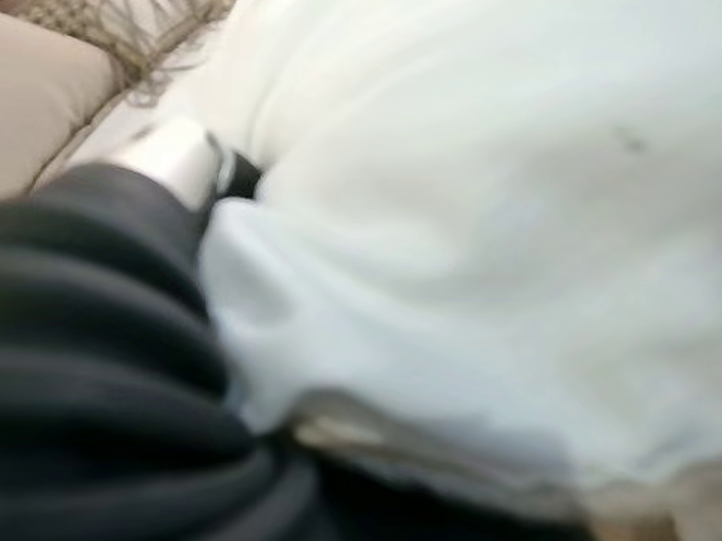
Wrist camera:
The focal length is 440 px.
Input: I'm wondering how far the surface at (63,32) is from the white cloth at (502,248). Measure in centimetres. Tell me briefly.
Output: Estimated: 103.7 cm.
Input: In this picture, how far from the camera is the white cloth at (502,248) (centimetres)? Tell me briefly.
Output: 8.4 cm from the camera.
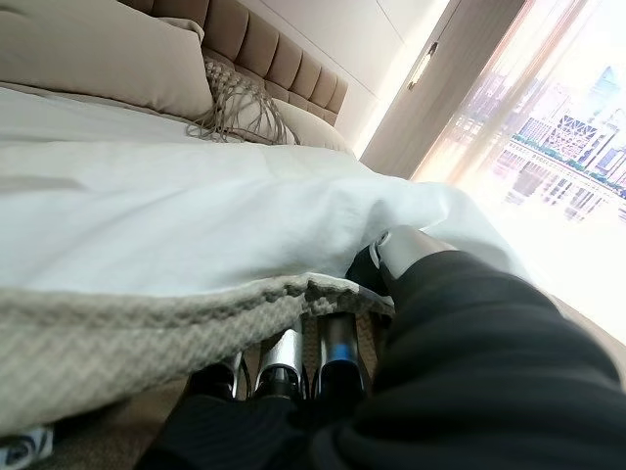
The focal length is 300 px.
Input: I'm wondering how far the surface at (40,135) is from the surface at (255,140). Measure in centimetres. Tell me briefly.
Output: Estimated: 68.8 cm.
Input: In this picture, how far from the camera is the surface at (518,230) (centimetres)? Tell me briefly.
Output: 214.9 cm from the camera.
